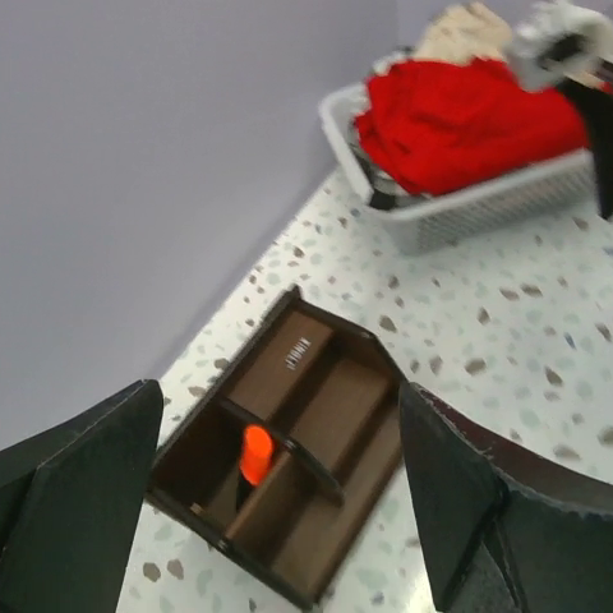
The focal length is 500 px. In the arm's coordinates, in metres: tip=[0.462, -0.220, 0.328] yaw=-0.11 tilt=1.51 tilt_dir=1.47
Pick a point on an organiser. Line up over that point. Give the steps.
Organiser: pixel (316, 379)
Spot straight below the gripper: (394, 581)
Error right in the picture ≈ -0.036 m
Error up in the picture ≈ 0.131 m
Picture right, in the arm's axes = (cos(yaw), sin(yaw)) = (cos(-0.11), sin(-0.11)) = (0.994, -0.110)
Picture up, in the arm's axes = (-sin(yaw), cos(yaw)) = (0.110, 0.994)
Move = error right * picture right + error up * picture up = -0.036 * (0.994, -0.110) + 0.131 * (0.110, 0.994) = (-0.021, 0.134) m
New position = tip + move = (0.462, -0.220) + (-0.021, 0.134) = (0.441, -0.086) m
Length of the move = sqrt((-0.021)^2 + 0.134^2) = 0.136 m
Lined up already (within 0.02 m)? 0.136 >= 0.02, so no
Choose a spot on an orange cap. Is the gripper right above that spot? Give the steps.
Orange cap: pixel (256, 456)
Spot straight below the gripper: (394, 581)
Error right in the picture ≈ -0.071 m
Error up in the picture ≈ 0.057 m
Picture right, in the arm's axes = (cos(yaw), sin(yaw)) = (cos(-0.11), sin(-0.11)) = (0.994, -0.110)
Picture up, in the arm's axes = (-sin(yaw), cos(yaw)) = (0.110, 0.994)
Move = error right * picture right + error up * picture up = -0.071 * (0.994, -0.110) + 0.057 * (0.110, 0.994) = (-0.064, 0.064) m
New position = tip + move = (0.462, -0.220) + (-0.064, 0.064) = (0.398, -0.156) m
Length of the move = sqrt((-0.064)^2 + 0.064^2) = 0.091 m
Lined up (within 0.02 m)? 0.091 >= 0.02, so no
